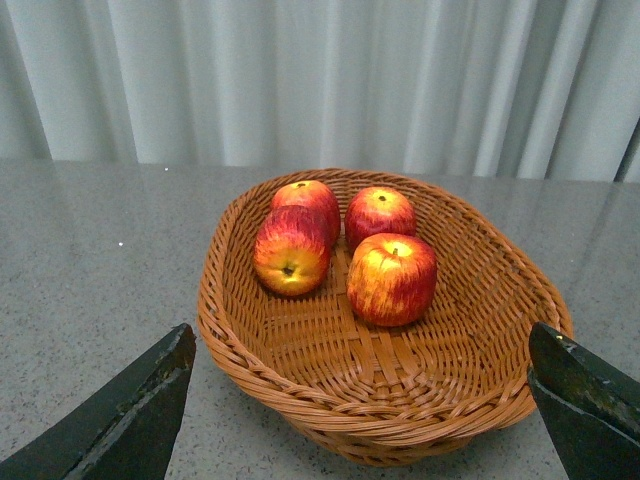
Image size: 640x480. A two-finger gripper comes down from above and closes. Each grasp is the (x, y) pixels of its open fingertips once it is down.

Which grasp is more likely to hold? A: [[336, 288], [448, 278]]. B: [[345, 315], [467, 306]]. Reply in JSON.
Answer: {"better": "A", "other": "slips"}

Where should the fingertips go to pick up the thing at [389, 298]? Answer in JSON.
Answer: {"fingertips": [[334, 274], [449, 290]]}

